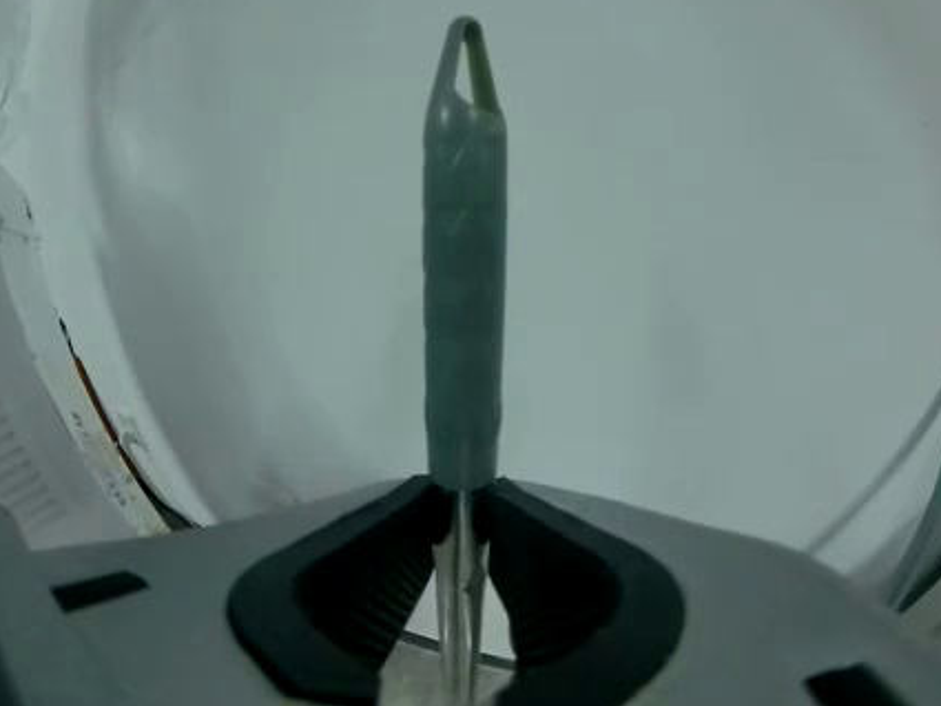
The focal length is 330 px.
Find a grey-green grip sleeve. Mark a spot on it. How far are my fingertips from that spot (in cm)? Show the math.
Where the fingertips would meet: at (440, 473), depth ≈ 10.7 cm
Grey-green grip sleeve: at (463, 167), depth ≈ 7.9 cm
Ahead = object depth - fingertip depth = 7.9 - 10.7 = -2.8 cm
Right of the fingertips ≈ 0.8 cm
Down from the fingertips ≈ -9.0 cm
Straight-line distance = √(ahead² + right² + down²) = √((-2.8)² + 0.8² + (-9.0)²) = 9.5 cm
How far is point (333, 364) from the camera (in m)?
0.236
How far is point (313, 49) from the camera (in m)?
0.156
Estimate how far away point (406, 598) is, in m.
0.084
